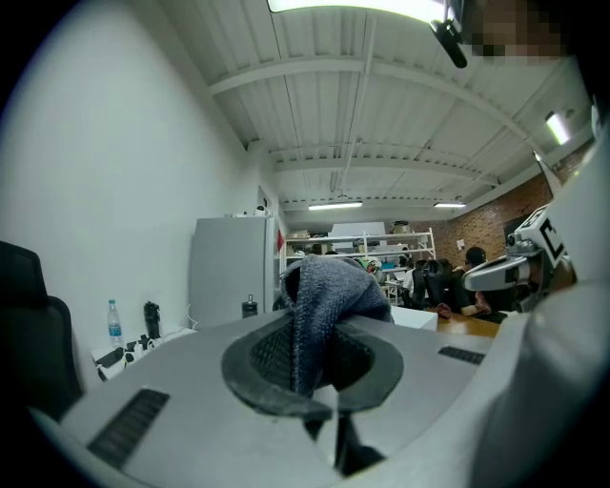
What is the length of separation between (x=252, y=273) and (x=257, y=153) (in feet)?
5.371

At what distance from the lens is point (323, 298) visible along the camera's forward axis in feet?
0.271

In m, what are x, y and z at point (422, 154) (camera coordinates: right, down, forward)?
(2.035, -1.472, 1.895)

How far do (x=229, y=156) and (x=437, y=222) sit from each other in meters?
5.768

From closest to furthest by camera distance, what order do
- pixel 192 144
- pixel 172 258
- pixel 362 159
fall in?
pixel 172 258
pixel 192 144
pixel 362 159

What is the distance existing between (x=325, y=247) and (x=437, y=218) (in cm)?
370.8

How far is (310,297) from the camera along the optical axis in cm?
8.4

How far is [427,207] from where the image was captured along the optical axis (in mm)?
3602

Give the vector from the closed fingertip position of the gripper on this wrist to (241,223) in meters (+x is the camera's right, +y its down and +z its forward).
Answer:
(-0.419, -0.152, 0.758)

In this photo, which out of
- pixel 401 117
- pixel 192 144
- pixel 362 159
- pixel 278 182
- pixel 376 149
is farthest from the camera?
pixel 278 182

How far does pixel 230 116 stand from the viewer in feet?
4.304

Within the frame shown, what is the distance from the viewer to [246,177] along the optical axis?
5.351ft

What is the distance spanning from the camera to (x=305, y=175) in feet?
8.928

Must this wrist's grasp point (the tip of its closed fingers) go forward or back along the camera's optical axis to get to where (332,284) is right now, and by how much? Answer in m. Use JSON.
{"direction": "back", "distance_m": 0.022}

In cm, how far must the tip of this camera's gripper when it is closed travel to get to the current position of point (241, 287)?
82.0

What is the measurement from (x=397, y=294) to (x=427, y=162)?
109.60 inches

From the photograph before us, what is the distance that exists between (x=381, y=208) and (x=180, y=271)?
439.8cm

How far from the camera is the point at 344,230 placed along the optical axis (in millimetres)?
4044

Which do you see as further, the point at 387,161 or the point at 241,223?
the point at 387,161

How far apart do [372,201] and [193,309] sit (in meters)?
4.112

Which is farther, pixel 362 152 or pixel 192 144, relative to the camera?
pixel 362 152

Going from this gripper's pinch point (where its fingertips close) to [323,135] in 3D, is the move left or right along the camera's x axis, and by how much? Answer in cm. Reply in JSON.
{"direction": "right", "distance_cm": 23.7}

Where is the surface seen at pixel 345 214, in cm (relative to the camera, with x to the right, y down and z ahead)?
(109.0, -66.8, 389.1)

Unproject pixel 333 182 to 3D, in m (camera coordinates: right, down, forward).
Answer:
(0.579, -1.218, 2.959)

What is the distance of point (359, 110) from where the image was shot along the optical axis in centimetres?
114.4

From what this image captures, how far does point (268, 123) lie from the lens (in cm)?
153.0

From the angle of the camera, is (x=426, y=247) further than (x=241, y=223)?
Yes
